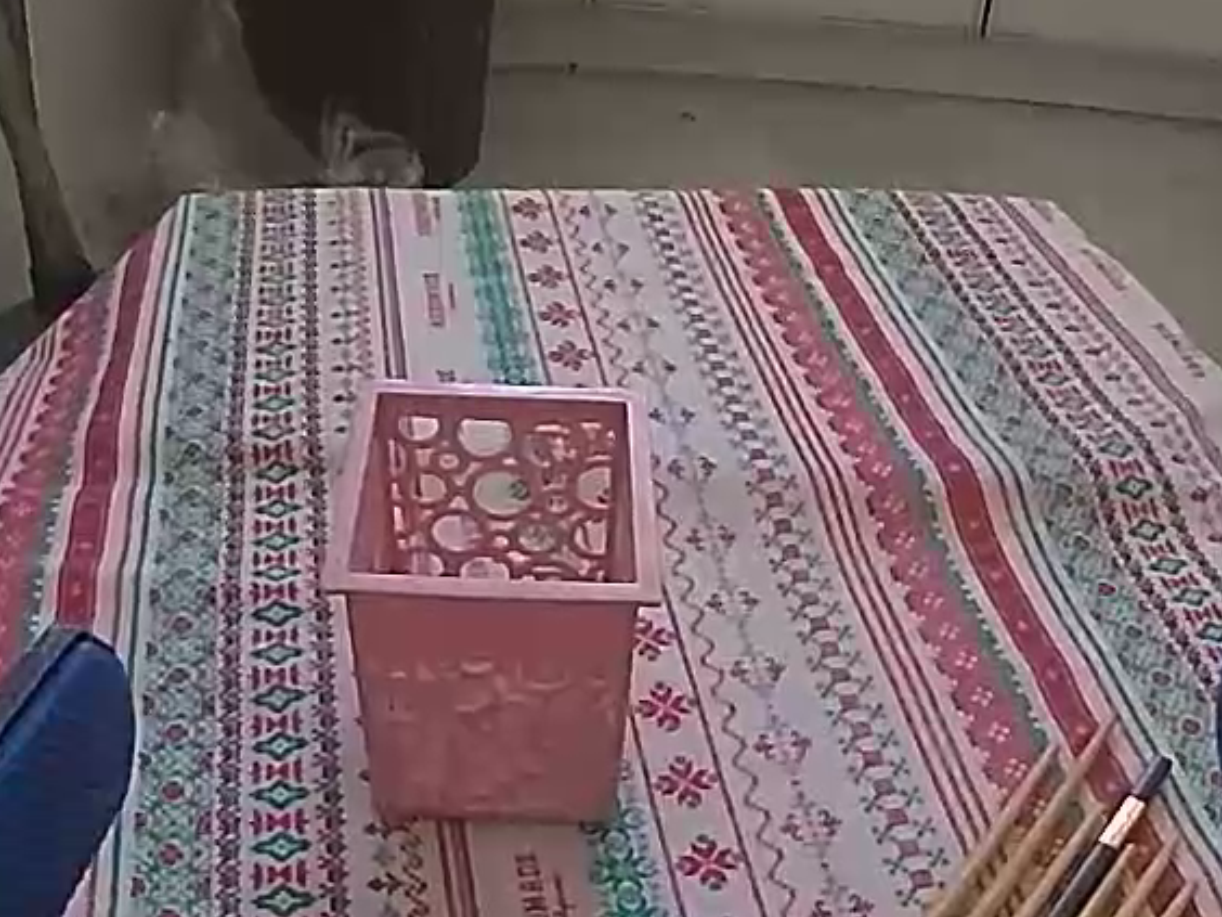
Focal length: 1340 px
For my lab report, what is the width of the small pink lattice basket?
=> 7.1 centimetres.
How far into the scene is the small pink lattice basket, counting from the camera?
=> 36.1 centimetres.
